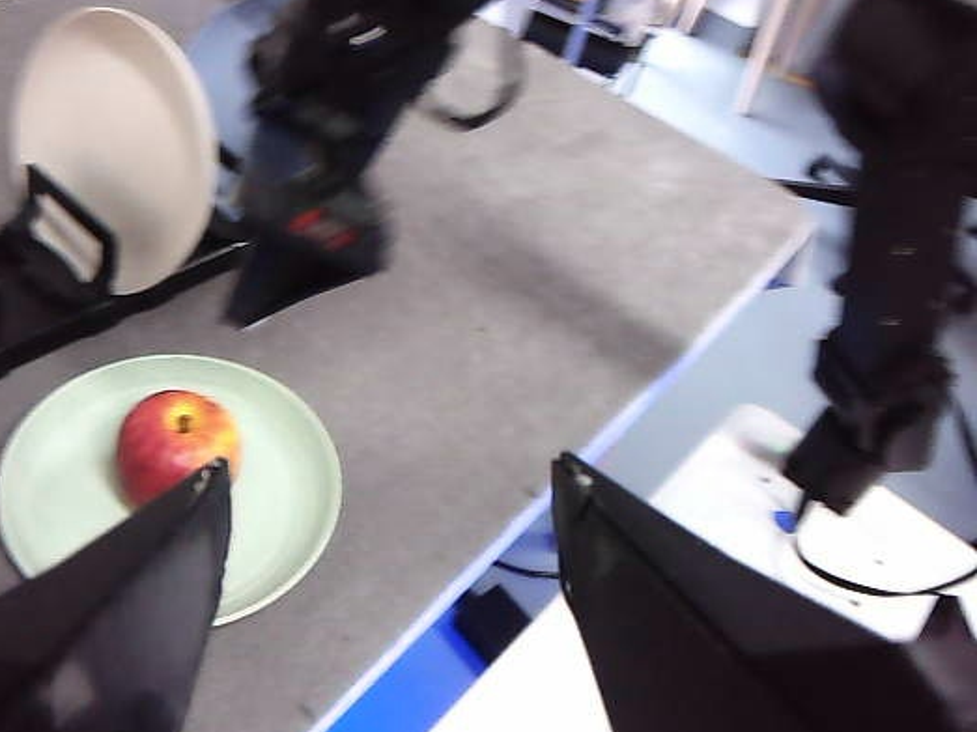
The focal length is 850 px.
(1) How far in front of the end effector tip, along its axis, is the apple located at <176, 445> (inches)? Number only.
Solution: 12.4
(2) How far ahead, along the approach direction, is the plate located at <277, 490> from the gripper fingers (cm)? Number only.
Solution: 35.8
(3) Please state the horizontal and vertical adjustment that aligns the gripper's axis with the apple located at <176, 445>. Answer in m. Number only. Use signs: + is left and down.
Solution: +0.124, +0.170
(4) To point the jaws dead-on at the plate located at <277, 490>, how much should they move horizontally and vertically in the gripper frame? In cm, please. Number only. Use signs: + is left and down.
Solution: +7.5, +22.7
